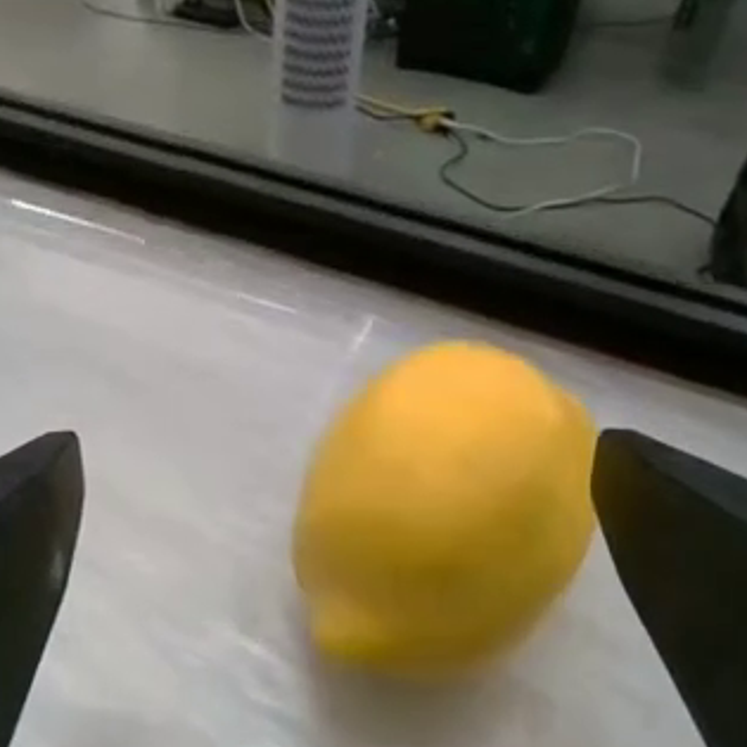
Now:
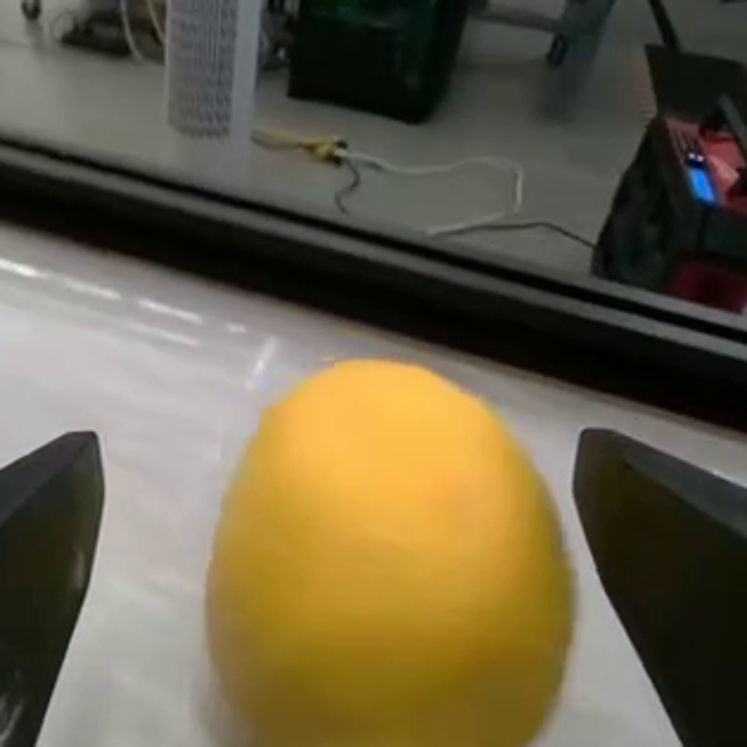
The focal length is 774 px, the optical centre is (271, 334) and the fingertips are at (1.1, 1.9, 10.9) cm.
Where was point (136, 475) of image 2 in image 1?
[244, 433]
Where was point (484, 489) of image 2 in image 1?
[536, 471]
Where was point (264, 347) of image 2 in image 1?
[363, 325]
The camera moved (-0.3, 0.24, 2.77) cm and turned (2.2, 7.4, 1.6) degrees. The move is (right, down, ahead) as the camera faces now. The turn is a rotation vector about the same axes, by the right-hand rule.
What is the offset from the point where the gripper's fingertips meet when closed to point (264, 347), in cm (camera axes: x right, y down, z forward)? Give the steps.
Same point in image 1: (363, 325)
Lens distortion: small
Without the rotation = (363, 325) rotated by (-2.2, -7.4, -1.6) degrees = (263, 354)
Parallax in y = 354 − 347 = 7 px, too small to triangulate
Depth by eye ≈ 19.7 cm
Right of the camera = (x − centre x) × depth ÷ focal length = (264 − 271) × 19.7 ÷ 774 = -0.2 cm
Down from the camera = (y − centre y) × depth ÷ focal length = (347 − 334) × 19.7 ÷ 774 = 0.3 cm
From the fingertips = (right, down, depth) − fingertips = (-0.2, 0.3, 19.7) − (1.1, 1.9, 10.9) = (-1.3, -1.6, 8.8) cm
Between the fingers? no
